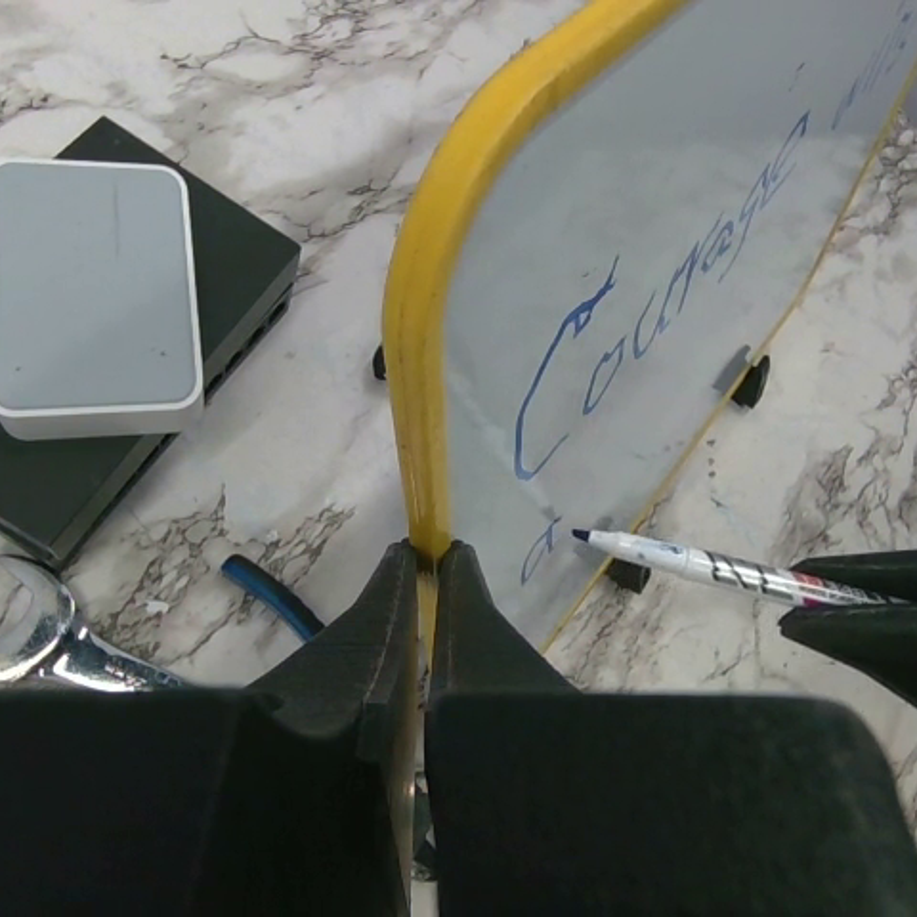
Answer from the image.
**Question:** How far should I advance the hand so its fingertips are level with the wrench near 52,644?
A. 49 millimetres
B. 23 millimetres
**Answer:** A.

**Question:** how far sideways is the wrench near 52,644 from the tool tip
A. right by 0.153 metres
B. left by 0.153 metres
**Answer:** B.

